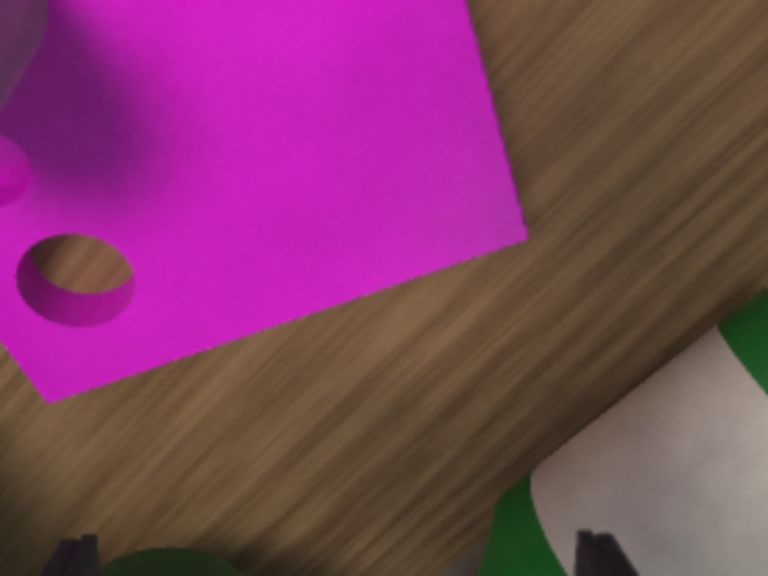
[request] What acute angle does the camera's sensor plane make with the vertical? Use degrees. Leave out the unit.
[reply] 53
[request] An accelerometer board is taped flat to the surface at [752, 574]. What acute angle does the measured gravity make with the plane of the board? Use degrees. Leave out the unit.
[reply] 77
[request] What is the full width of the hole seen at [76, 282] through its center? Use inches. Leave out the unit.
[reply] 1.0
